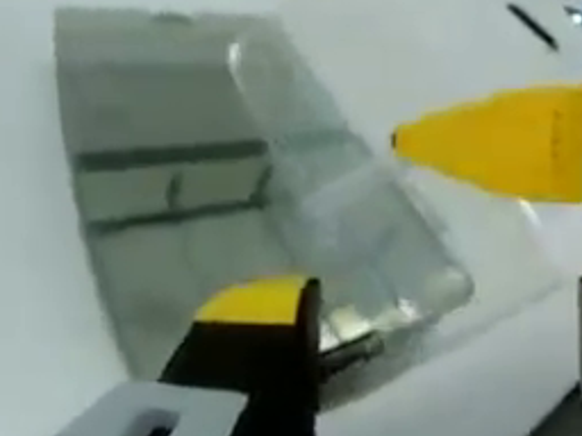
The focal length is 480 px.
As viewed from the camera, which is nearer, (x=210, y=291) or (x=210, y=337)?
(x=210, y=337)

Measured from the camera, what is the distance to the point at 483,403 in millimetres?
237

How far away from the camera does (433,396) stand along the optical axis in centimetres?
23.5

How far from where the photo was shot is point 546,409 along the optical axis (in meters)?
0.241

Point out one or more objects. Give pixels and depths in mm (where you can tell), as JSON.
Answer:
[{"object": "clear divider", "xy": [328, 139]}, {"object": "dual guide fixture", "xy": [180, 169], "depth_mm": 235}]

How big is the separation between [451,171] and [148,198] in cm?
17.3

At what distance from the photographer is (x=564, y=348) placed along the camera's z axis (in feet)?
0.898

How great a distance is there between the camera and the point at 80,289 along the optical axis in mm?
213

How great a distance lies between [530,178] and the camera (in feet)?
0.309

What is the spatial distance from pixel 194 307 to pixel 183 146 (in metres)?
0.077

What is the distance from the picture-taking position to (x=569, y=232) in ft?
1.151

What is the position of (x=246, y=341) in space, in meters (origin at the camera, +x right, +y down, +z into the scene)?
(-0.010, 0.025, 0.096)

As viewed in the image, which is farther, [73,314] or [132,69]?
[132,69]

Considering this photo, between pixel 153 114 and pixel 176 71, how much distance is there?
52 millimetres

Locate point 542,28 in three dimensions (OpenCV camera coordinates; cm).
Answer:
(39.0, -29.0, 63.8)

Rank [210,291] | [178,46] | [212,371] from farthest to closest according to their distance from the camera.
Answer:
[178,46] > [210,291] > [212,371]

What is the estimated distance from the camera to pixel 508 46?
56.0 centimetres

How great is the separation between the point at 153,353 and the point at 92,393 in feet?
0.120
